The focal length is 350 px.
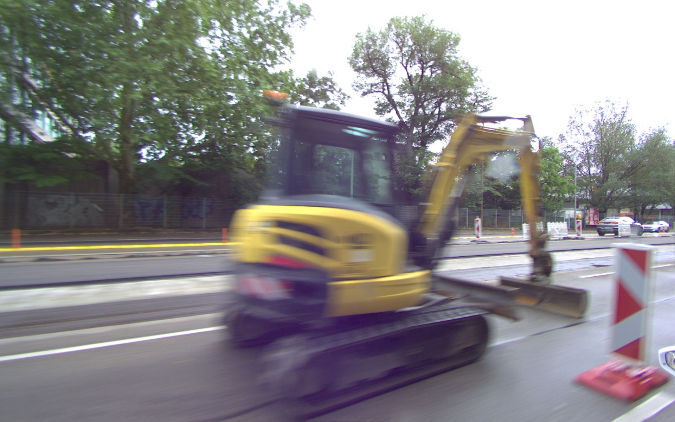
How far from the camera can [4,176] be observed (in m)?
17.9

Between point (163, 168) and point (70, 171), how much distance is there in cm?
796

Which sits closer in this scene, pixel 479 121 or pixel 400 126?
pixel 400 126

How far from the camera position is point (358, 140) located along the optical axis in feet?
14.4

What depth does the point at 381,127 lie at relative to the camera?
3.72 meters

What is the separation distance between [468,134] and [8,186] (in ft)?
89.5

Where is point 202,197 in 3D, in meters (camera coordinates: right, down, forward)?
(-10.69, -1.19, 26.92)

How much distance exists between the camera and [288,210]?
290cm

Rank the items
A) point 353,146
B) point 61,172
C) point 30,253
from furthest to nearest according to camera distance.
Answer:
point 61,172 → point 30,253 → point 353,146

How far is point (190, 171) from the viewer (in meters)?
24.7

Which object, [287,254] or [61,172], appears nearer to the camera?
[287,254]

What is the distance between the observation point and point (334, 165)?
358 centimetres

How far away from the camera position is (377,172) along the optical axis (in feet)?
11.8

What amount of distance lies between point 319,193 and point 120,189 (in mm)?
24409

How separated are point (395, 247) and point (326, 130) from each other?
1.79 meters

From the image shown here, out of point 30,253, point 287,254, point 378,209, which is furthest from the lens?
point 30,253

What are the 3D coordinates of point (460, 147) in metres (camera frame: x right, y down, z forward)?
(1.54, -0.81, 4.43)

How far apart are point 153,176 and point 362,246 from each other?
83.1 ft

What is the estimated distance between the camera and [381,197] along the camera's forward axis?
12.2ft

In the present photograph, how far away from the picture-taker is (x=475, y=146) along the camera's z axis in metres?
4.67

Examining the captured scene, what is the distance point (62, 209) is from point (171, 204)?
23.7ft

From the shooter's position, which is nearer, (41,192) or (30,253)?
(30,253)

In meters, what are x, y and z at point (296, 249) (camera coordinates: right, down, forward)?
(-0.36, 0.28, 2.87)
